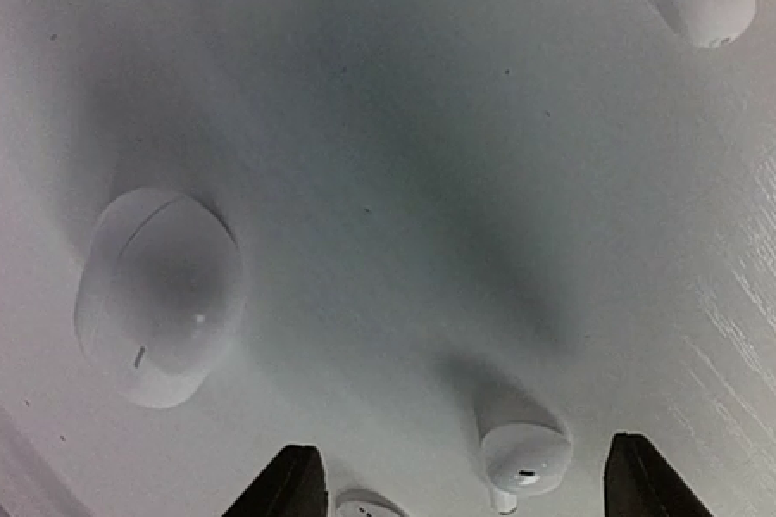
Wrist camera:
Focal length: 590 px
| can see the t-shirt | NO. |
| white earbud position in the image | 525,454 |
